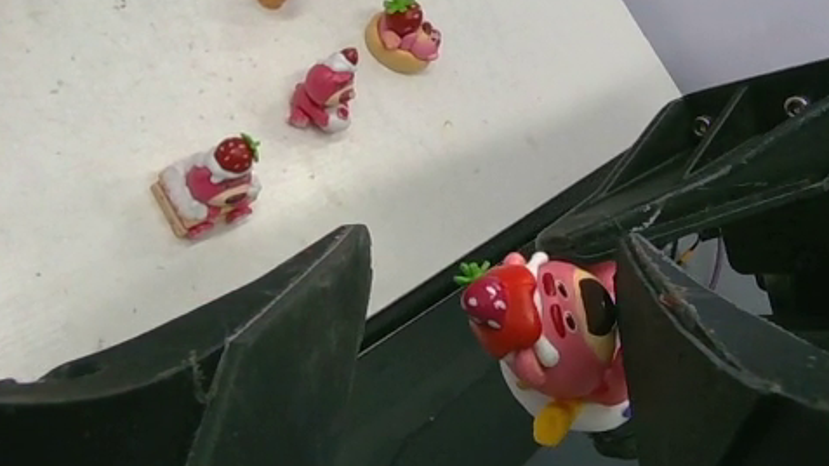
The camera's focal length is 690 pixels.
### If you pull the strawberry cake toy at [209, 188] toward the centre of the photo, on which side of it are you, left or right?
right

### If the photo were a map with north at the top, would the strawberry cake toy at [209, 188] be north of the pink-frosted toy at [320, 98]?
no

